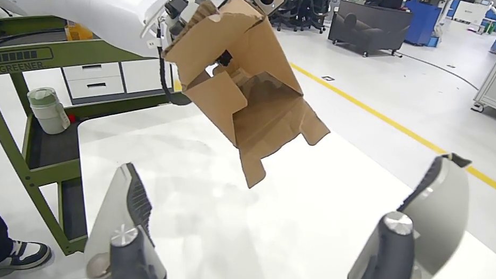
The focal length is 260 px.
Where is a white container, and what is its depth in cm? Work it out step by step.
Location: (48, 110)
Edges: (37, 88), (59, 133)
Span in pixels = √((59 − 37)² + (133 − 88)²) = 50 px
Real span ≈ 14.8 cm
Distance = focal length × real span ÷ span in pixels = 260 × 14.8 ÷ 50 = 77.0 cm
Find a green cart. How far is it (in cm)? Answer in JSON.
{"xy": [3, 53], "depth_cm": 49.0}
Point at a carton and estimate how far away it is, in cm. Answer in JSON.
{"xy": [253, 92], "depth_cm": 25.0}
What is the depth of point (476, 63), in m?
4.42
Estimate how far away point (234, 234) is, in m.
0.43
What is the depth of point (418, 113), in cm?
249.9
